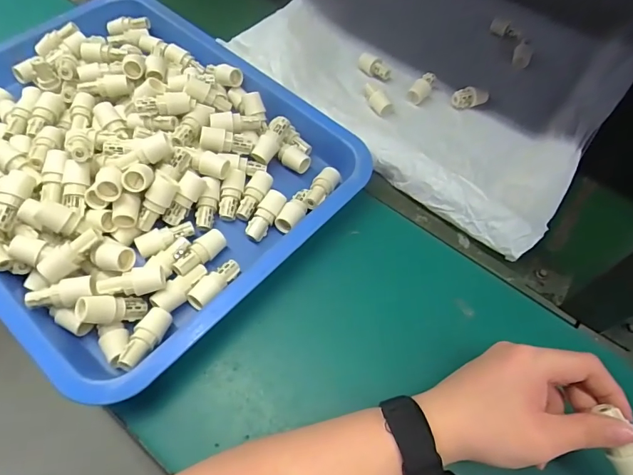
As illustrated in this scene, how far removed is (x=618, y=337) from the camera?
0.371m

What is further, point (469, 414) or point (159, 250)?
point (159, 250)

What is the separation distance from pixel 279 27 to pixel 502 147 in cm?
31.8

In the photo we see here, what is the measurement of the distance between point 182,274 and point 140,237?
54mm

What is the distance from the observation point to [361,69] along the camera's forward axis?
559 mm

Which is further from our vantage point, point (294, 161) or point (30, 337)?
point (294, 161)

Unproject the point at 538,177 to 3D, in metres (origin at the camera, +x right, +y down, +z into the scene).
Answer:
(0.239, -0.065, 0.460)

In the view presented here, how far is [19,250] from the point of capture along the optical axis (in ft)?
1.139

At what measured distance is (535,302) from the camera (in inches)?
15.62

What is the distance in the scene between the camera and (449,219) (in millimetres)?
425

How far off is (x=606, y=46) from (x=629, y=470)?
60.8cm

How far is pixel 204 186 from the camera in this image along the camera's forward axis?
40.6cm

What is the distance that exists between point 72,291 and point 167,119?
0.619ft

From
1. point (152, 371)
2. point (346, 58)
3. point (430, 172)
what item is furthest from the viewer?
point (346, 58)

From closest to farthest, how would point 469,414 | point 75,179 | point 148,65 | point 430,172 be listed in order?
point 469,414
point 75,179
point 430,172
point 148,65

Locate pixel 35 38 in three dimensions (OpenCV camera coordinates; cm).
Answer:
(-33.3, -23.6, 50.6)

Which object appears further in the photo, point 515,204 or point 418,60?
point 418,60

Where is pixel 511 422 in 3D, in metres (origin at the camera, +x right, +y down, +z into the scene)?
(0.121, 0.115, 0.266)

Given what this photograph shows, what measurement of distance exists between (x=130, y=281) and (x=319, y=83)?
0.318m

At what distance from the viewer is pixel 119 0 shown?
0.547m

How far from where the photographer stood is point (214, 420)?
0.334 meters

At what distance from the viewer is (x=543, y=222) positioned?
0.410 m

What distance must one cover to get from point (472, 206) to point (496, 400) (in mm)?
197
